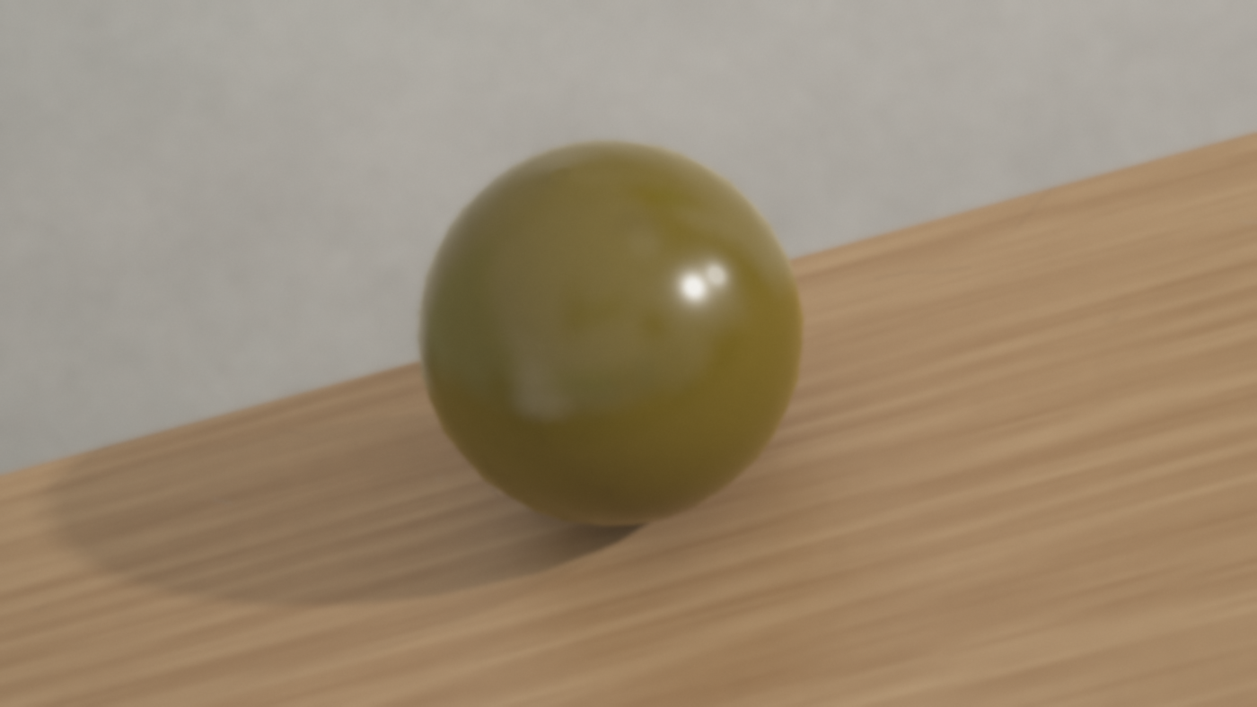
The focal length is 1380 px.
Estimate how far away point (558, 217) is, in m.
0.182
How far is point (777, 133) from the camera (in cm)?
54.0
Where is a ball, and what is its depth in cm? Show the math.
Location: (610, 332)
Edge pixels: (483, 187), (737, 477)
Size in the image = sqrt((737 - 483)**2 + (477 - 187)**2) = 386 px
Physical size ~ 5.4 cm
Depth = focal length * physical size / size in the image = 1380 * 5.4 / 386 = 19.3 cm
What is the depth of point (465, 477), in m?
0.231
